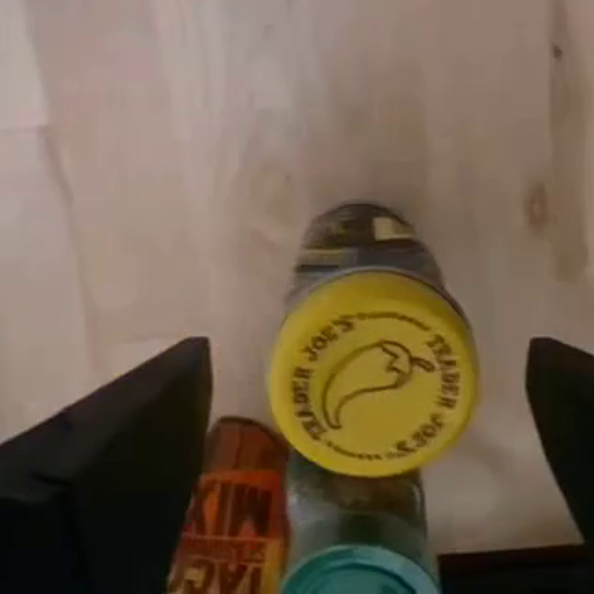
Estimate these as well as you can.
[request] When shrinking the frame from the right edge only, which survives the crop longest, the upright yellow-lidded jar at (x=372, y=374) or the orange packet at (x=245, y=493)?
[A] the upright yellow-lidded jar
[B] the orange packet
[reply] B
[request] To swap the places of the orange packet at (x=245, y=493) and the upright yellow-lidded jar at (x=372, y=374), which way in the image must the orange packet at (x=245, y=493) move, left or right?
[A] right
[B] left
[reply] A
